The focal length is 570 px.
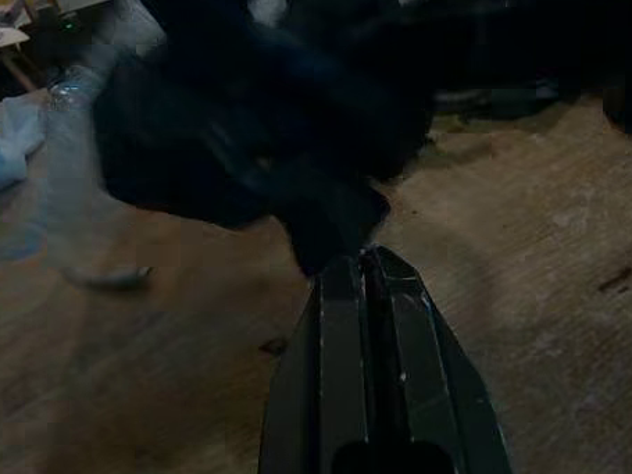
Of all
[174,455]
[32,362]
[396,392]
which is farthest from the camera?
[32,362]

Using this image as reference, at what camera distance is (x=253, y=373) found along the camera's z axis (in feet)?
0.748

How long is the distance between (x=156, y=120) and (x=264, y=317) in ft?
0.381

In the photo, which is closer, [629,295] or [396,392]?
[396,392]

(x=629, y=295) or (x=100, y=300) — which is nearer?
(x=629, y=295)

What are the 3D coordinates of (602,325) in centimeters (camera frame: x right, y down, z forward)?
(10.6, 3.3, 21.3)

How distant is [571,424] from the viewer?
0.185 m

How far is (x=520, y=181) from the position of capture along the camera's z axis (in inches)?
11.63

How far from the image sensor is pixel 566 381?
198 millimetres

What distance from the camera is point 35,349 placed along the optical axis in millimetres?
264

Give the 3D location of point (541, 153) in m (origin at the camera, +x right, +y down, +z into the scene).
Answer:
(0.124, -0.046, 0.311)

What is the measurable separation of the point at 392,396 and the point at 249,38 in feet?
0.383

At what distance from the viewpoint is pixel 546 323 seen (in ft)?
0.719

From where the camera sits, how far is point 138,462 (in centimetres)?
20.7

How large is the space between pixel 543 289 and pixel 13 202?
34.2 centimetres

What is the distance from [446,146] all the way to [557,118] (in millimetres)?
68

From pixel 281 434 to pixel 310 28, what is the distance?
0.131 meters

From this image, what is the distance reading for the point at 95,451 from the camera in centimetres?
21.3

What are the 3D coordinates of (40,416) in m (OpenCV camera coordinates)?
(-0.110, 0.071, 0.232)

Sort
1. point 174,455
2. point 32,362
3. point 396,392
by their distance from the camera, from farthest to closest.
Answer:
point 32,362 > point 174,455 > point 396,392

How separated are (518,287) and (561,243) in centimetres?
3.4

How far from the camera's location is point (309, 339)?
0.084 m
